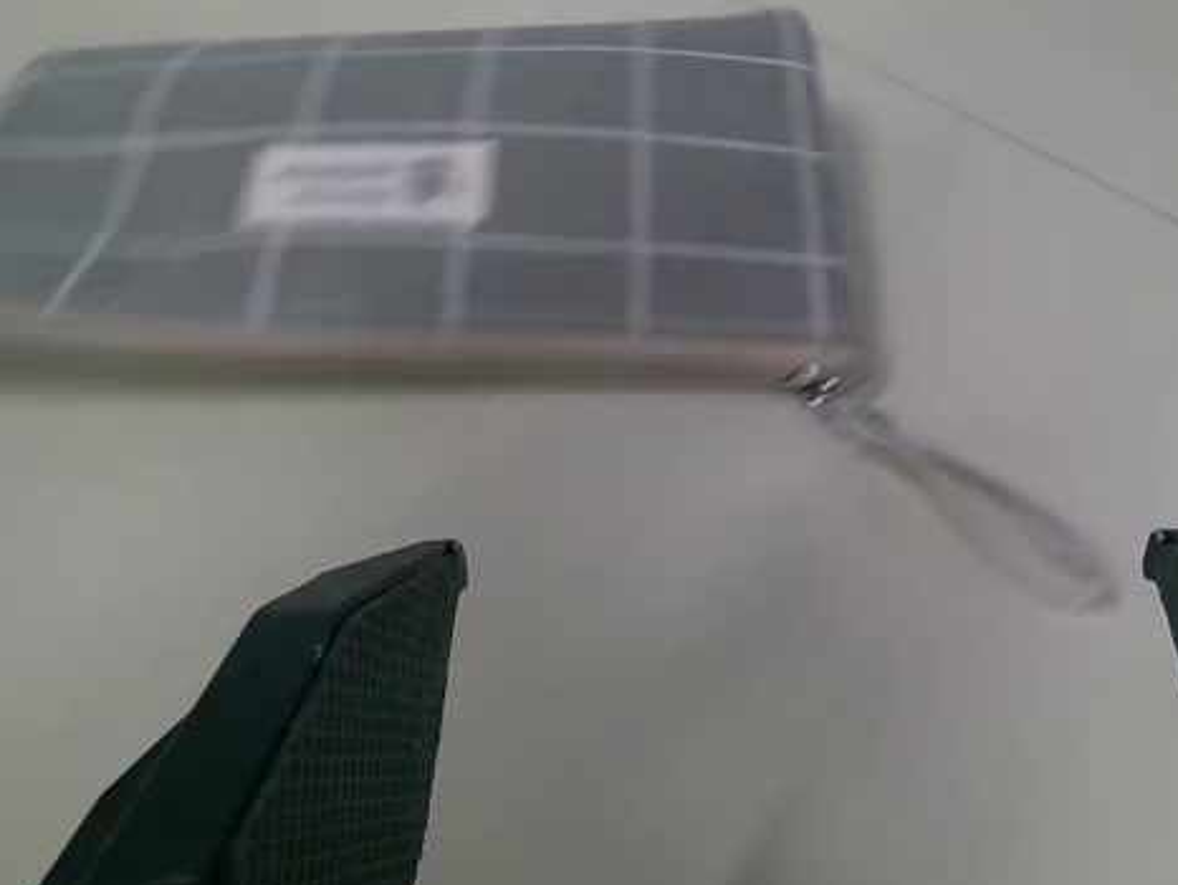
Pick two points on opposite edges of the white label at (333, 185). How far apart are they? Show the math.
Real span ≈ 5.6 cm
Opposite edges: (246, 185), (491, 185)
Span in pixels = 491 − 246 = 245 px
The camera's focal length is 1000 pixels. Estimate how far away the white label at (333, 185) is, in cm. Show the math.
Distance from the camera = focal length × real span ÷ span in pixels = 1000 × 5.6 ÷ 245 = 22.9 cm
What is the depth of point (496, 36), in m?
0.267
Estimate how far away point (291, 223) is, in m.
0.221
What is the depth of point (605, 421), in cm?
20.8
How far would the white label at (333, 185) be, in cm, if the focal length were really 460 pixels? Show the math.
Distance from the camera = focal length × real span ÷ span in pixels = 460 × 5.6 ÷ 245 = 10.5 cm
